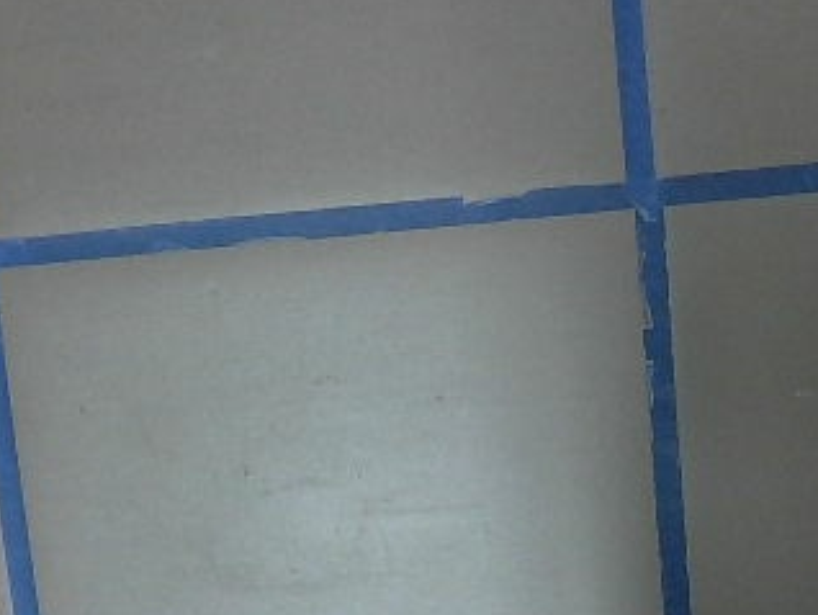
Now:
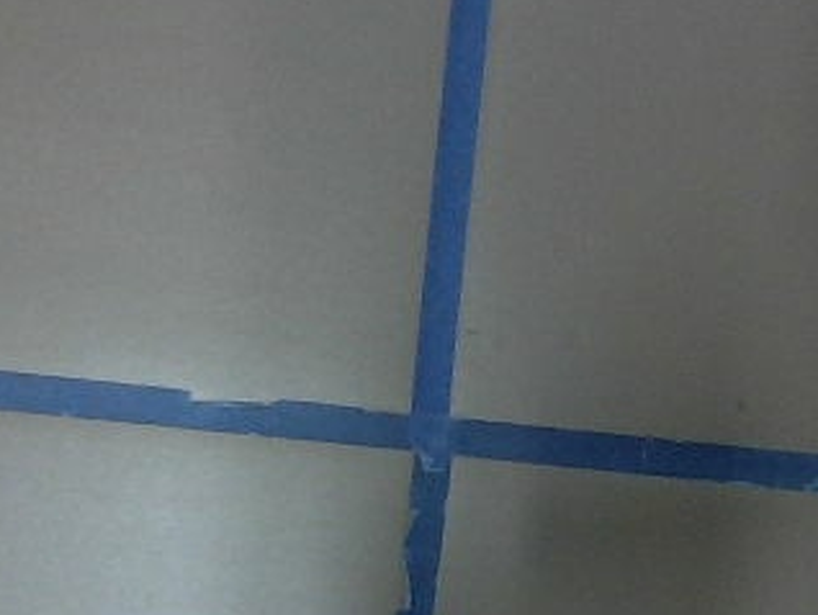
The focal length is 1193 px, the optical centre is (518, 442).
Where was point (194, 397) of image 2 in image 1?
[465, 201]
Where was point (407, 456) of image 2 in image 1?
[630, 213]
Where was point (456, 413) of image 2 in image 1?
[660, 174]
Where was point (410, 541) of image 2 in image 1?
[643, 277]
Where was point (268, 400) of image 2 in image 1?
[521, 191]
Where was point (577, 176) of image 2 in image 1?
out of view
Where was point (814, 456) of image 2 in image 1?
out of view
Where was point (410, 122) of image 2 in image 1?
out of view
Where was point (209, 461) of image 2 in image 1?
[486, 246]
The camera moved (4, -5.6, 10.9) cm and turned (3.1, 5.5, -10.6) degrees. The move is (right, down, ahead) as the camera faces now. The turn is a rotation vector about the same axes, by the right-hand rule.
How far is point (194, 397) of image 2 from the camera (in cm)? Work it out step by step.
In image 1: (465, 201)
Lens distortion: small
With the camera's turn undone = (465, 201) rotated by (-3.1, -5.5, 10.6) degrees = (391, 250)
Shift in x = 391 - 194 = 197 px
Pixels from centre = 391 - 518 = -127 px
Depth = (focal length * move right - pixels from centre * move ahead) / shift = (1193 * 4 - (-127) * 10.9) / 197 = (4772 - (-1384.3)) / 197 = 6156.3 / 197 = 31.3 cm
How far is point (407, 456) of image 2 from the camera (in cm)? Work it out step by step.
In image 1: (630, 213)
Lens distortion: small
With the camera's turn undone = (630, 213) rotated by (-3.1, -5.5, 10.6) degrees = (549, 294)
Shift in y = 294 - 456 = -162 px
Pixels from centre = 294 - 442 = -148 px
Depth = (focal length * move down - pixels from centre * move ahead) / shift = (1193 * (-5.6) - (-148) * 10.9) / (-162) = (-6680.8 - (-1613.2)) / (-162) = -5067.6 / (-162) = 31.3 cm
